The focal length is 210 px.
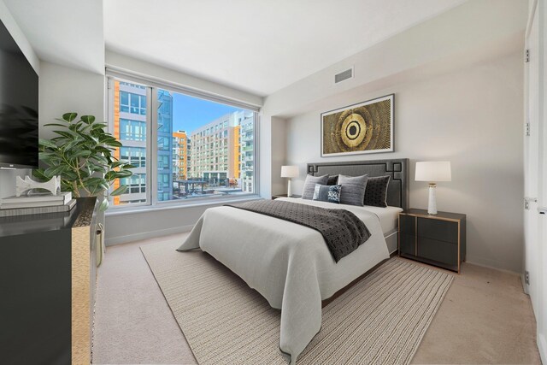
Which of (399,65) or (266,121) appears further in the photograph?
(266,121)

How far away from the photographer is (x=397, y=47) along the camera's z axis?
2.66 metres

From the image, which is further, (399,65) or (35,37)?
(399,65)

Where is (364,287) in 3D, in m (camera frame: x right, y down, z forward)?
(0.83, 0.96, 1.95)

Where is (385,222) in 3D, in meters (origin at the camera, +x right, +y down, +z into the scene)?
(1.30, 0.47, 2.47)

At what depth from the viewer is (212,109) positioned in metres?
4.36

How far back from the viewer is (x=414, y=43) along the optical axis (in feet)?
8.26

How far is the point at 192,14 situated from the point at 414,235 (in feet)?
11.6

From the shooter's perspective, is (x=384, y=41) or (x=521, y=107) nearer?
(x=521, y=107)

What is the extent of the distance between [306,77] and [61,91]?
11.4 ft

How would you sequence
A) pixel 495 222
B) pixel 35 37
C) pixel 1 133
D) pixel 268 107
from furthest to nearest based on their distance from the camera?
pixel 268 107 > pixel 495 222 > pixel 35 37 > pixel 1 133

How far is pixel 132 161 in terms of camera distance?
3410 mm

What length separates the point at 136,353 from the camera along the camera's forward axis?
49.3 inches

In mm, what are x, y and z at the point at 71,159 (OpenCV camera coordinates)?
(-2119, -242, 2230)

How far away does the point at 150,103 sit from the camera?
3.50 m

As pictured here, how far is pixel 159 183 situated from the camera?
3.69 meters

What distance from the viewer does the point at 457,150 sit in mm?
2576

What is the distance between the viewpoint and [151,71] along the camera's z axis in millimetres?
3314

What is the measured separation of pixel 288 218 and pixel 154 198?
2679 mm

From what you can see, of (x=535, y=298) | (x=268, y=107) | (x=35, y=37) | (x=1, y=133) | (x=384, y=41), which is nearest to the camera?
(x=1, y=133)

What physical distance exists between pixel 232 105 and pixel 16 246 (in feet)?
13.8

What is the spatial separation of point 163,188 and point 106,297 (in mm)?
2204

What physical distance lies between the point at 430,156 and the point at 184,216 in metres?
3.90
